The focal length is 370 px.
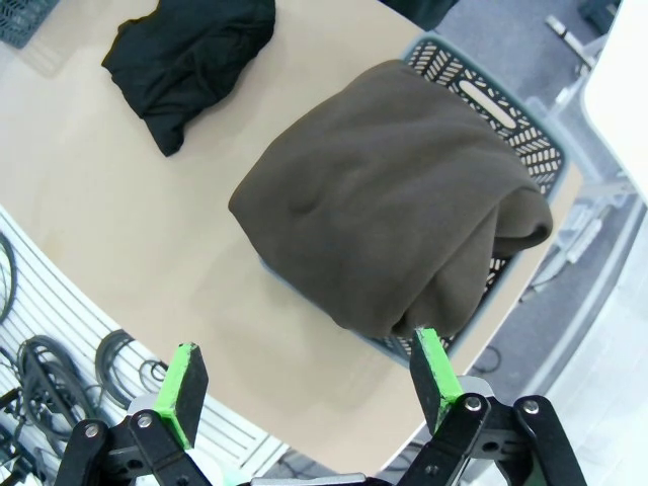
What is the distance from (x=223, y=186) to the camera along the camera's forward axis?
1.498 ft

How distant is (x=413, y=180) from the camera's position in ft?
0.790

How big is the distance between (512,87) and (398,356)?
1.491m

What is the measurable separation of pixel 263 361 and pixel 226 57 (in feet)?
1.282

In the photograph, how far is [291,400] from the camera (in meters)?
0.477

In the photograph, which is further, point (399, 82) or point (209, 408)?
point (209, 408)

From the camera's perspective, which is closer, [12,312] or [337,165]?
[337,165]

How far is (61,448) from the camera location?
59.7 centimetres

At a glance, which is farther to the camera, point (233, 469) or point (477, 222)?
point (233, 469)

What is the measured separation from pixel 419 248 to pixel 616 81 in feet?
2.080

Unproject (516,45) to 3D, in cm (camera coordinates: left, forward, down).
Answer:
(-88.1, 133.6, -95.0)

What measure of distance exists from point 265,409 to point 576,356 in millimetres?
1530

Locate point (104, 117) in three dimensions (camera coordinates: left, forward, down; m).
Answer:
(0.317, 0.442, -0.194)

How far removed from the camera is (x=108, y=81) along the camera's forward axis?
0.439 metres

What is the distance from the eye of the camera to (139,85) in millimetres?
400

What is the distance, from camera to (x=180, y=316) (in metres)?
0.464

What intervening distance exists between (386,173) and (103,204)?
0.406m

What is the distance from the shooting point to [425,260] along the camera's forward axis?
22.8 cm

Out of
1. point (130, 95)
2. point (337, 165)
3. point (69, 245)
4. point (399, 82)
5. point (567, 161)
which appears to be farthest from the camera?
point (69, 245)

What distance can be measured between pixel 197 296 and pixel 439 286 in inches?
13.27

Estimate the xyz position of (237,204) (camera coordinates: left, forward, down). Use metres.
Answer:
(0.072, 0.299, -0.040)

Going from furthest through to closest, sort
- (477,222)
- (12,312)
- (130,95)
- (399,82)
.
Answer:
1. (12,312)
2. (130,95)
3. (399,82)
4. (477,222)

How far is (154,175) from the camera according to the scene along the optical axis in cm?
45.1
